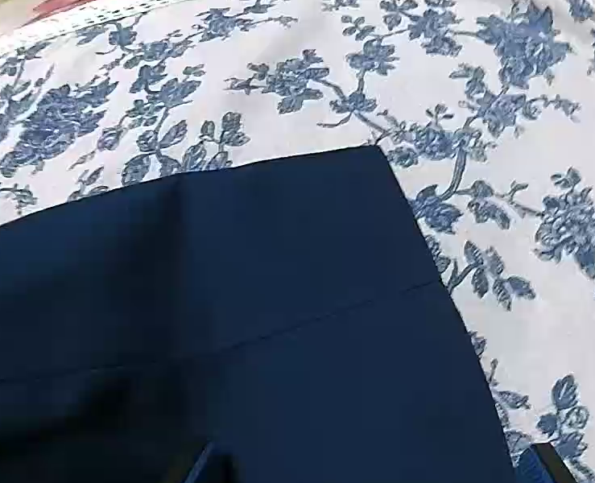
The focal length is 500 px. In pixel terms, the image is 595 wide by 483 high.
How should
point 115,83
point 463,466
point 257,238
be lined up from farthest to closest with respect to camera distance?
1. point 115,83
2. point 257,238
3. point 463,466

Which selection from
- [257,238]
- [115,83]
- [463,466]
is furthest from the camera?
[115,83]

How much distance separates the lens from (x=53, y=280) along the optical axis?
0.138m

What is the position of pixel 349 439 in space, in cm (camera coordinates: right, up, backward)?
(1.1, -4.4, -10.8)

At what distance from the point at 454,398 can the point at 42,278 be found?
0.392ft

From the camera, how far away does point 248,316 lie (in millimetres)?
130

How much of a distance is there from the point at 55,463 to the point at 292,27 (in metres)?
0.183

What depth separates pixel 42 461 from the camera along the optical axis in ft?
0.356

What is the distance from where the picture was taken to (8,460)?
0.110 m

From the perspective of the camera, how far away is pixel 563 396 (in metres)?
0.112

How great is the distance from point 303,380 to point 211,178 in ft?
0.238

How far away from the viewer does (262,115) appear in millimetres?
176

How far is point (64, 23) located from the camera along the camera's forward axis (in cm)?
26.0

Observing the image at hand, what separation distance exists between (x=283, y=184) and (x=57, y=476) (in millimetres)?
104

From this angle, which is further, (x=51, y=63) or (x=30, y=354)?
(x=51, y=63)

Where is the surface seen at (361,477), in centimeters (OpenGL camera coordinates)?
(1.3, -5.1, -10.2)

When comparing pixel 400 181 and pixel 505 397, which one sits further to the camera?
pixel 400 181

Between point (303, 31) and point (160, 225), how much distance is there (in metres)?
0.109

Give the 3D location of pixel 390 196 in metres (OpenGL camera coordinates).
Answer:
(0.028, 0.014, -0.154)

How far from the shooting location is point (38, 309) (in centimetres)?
13.3

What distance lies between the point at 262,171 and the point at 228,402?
7.4 cm

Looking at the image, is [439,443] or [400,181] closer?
[439,443]

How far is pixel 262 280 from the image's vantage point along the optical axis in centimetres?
13.6
